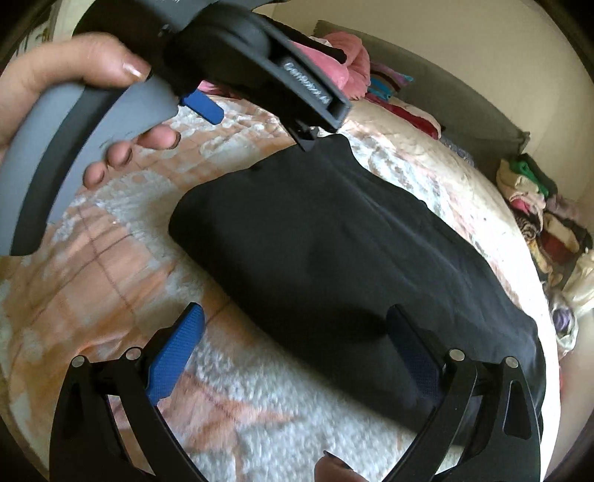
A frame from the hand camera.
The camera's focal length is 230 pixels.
How far back from the lens is the bedspread near (259,408) (centimetres)?
8.6 centimeters
Between the spot at pixel (353,244) and the bedspread near (259,408), how far is it (centimetres)?
11.1 centimeters
How far away from the viewer does the spot at pixel (393,219) sit (centimetres)?
18.7 centimeters
what's the gap in depth from the spot at pixel (222,391) to the spot at pixel (253,258)
Give it in centimetres.
3.1 centimeters
Camera distance of the spot at pixel (250,371) (centimetres)?
9.8 centimeters
What's the length of the vector from the spot at pixel (393,219) to the spot at pixel (253,258) (centimetres)?
13.2 centimeters
What's the distance between the spot at pixel (196,256) and the spot at pixel (174,235) (centimetres)?
2.2 centimeters
